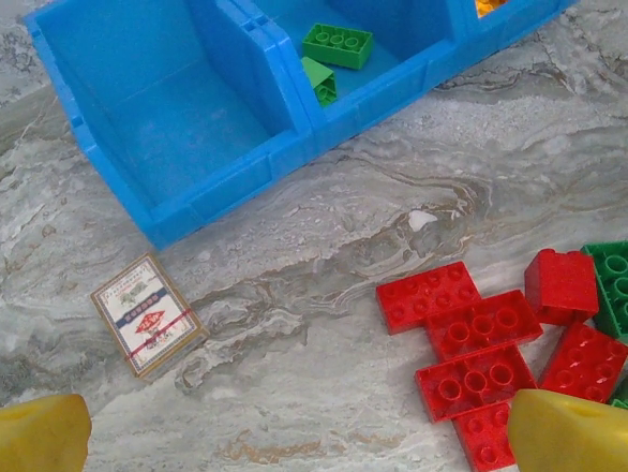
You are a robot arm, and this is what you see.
### Which is positioned closer to the gripper's fingertips, the small printed card or the blue tray at (193, 109)?
The small printed card

### Taking the smaller green brick at (331, 45) as the reference point, is the small printed card to the right or to the left in the picture?
Left

### in the picture, is the small printed card down or up relative to the smaller green brick at (331, 45)?
Down

